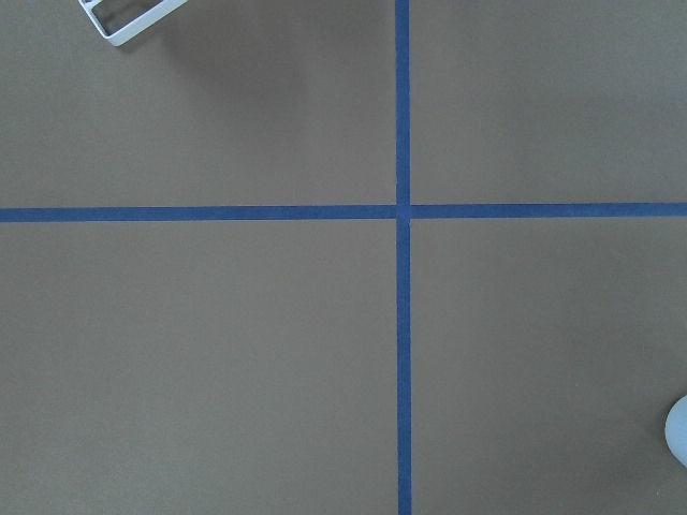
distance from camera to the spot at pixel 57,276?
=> 0.362 m
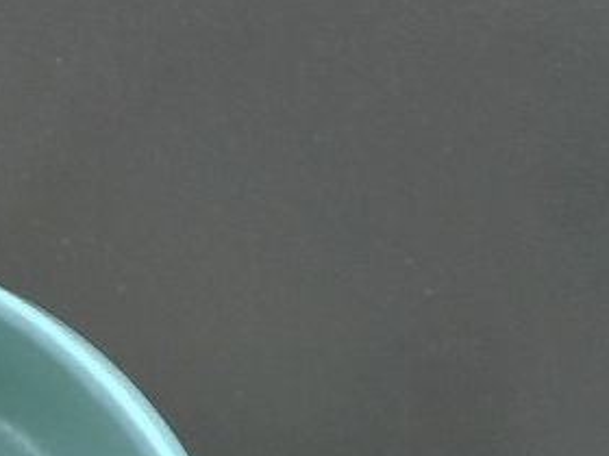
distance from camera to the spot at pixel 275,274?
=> 0.209 m
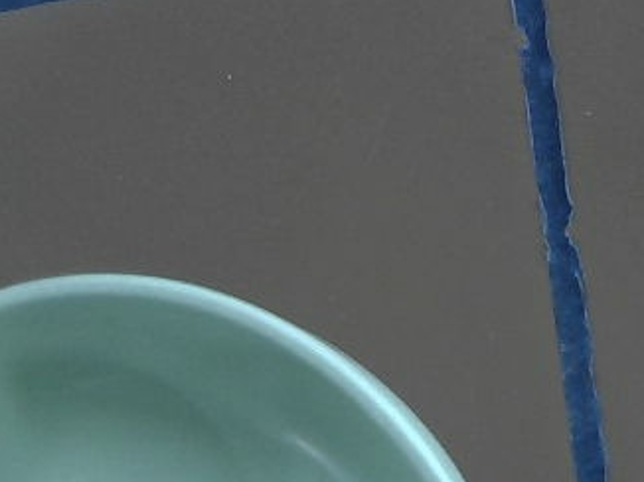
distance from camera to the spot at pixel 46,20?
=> 0.323 m
